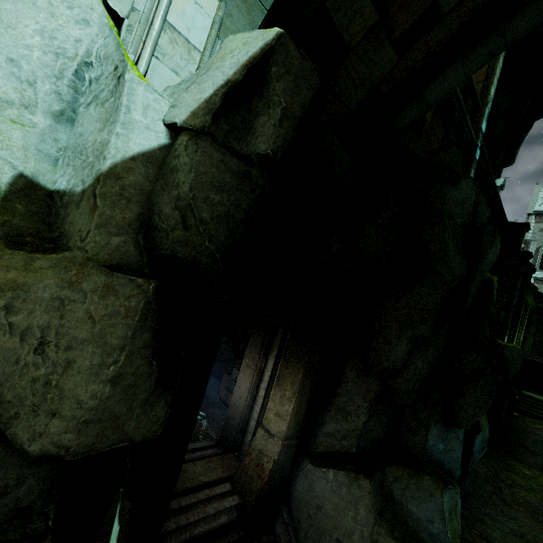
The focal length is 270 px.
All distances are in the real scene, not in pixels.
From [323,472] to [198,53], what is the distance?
22.9 feet

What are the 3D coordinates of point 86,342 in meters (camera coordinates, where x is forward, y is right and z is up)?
(2.15, -1.46, -0.56)

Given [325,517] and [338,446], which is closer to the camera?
[325,517]

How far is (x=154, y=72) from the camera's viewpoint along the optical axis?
273 cm

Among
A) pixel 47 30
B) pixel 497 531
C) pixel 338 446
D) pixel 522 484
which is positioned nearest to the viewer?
pixel 47 30

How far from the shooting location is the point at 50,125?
2.41 meters

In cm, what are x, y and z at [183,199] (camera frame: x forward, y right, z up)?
(234, -76, 62)

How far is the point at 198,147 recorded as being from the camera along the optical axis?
7.72 feet

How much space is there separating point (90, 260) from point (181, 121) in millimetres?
1441

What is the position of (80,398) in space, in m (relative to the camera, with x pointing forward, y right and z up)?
(2.15, -1.52, -1.00)

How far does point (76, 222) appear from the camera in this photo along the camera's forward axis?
232cm

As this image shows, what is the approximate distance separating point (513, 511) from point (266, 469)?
10.3m

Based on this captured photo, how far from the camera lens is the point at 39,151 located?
2355mm

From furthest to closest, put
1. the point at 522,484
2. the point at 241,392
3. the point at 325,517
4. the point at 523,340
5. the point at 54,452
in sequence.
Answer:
1. the point at 523,340
2. the point at 522,484
3. the point at 241,392
4. the point at 325,517
5. the point at 54,452

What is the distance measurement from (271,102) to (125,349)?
2471mm

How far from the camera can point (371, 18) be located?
371cm

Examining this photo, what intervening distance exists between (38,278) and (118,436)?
58.6 inches

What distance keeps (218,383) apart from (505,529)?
9894mm

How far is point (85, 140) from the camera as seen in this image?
247 cm

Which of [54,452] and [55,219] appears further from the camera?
[55,219]

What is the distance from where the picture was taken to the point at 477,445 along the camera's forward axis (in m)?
7.30

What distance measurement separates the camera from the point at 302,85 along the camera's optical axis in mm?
2480

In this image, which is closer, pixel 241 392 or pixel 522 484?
pixel 241 392
